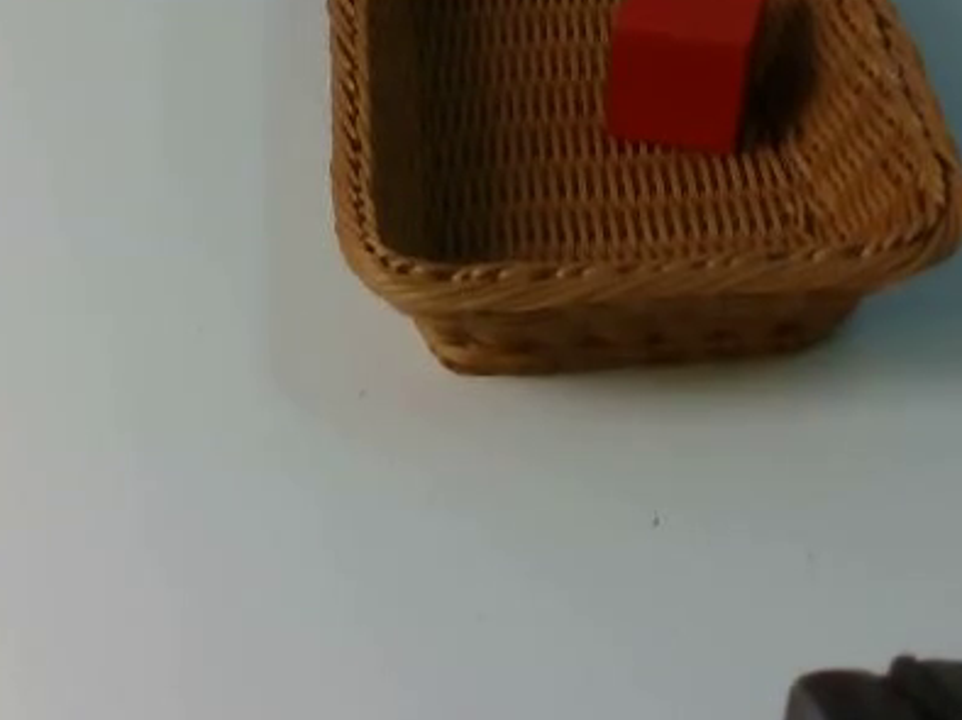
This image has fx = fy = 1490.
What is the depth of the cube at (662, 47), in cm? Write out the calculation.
Real span ~ 5.1 cm
Opposite edges: (612, 37), (748, 66)
Apparent span = sqrt((748 - 612)**2 + (66 - 37)**2) = 139 px
Distance from the camera = focal length * real span / apparent span = 1490 * 5.1 / 139 = 54.7 cm
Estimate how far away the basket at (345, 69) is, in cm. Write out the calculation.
Real span ~ 20.5 cm
Opposite edges: (332, 100), (918, 56)
Apparent span = sqrt((918 - 332)**2 + (100 - 56)**2) = 588 px
Distance from the camera = focal length * real span / apparent span = 1490 * 20.5 / 588 = 51.9 cm
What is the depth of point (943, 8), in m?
0.653
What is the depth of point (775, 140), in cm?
58.4
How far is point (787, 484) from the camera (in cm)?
49.0
